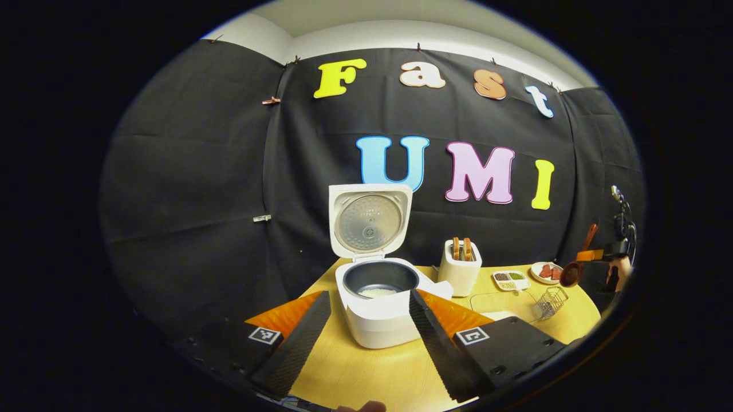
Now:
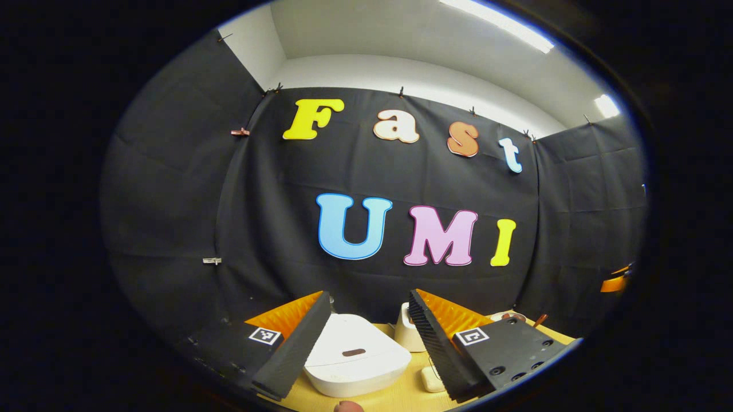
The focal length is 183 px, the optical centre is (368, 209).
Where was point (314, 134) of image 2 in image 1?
[343, 89]
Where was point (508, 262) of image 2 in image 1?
[549, 206]
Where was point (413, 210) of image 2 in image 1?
[450, 146]
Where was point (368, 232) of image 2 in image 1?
[409, 168]
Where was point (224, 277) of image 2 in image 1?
[274, 233]
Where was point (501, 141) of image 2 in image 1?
[528, 87]
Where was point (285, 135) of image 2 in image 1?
[316, 94]
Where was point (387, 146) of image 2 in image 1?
[416, 91]
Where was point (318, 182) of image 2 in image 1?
[355, 128]
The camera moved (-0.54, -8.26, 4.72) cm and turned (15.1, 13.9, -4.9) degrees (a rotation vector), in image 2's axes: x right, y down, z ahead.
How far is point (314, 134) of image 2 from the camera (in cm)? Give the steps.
Match in image 1: (343, 89)
Lens distortion: too large to triangulate
Depth by eye ≈ 81.9 cm
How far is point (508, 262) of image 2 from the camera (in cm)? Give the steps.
Match in image 1: (549, 206)
Lens distortion: too large to triangulate
Depth by eye ≈ 72.0 cm
